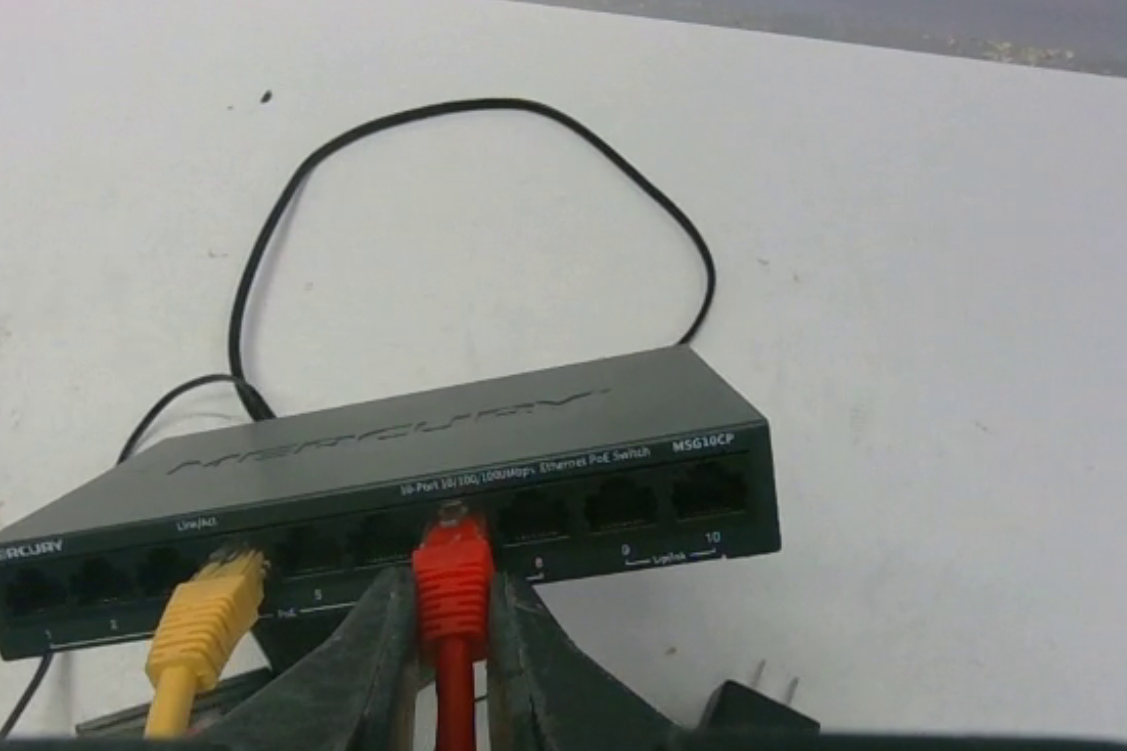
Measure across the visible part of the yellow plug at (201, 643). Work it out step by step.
Actual span ≈ 1.4 cm
Edge pixels: (161, 618), (227, 660)
Apparent span = √((227 − 161)² + (660 − 618)²) = 78 px
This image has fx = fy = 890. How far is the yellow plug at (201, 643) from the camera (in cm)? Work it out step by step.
Distance from the camera = focal length × actual span / apparent span = 890 × 1.4 / 78 = 16.0 cm
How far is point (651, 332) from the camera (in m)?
0.401
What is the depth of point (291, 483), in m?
0.181
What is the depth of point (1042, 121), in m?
0.472
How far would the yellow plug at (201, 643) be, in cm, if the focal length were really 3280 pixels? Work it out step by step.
Distance from the camera = focal length × actual span / apparent span = 3280 × 1.4 / 78 = 58.9 cm
